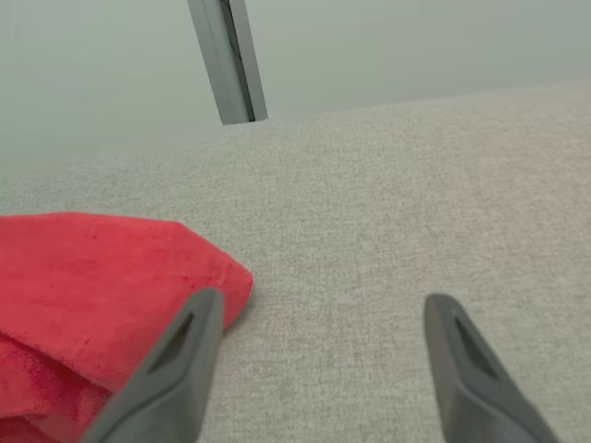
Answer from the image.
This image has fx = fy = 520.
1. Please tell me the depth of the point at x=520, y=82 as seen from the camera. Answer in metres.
0.645m.
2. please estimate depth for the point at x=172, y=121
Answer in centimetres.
70.8cm.
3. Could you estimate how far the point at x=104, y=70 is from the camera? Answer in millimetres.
678mm.
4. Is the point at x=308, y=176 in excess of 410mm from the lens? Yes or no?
No.
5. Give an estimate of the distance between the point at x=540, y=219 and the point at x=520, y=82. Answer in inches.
19.0in.
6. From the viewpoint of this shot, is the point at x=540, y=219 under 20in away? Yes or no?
Yes.
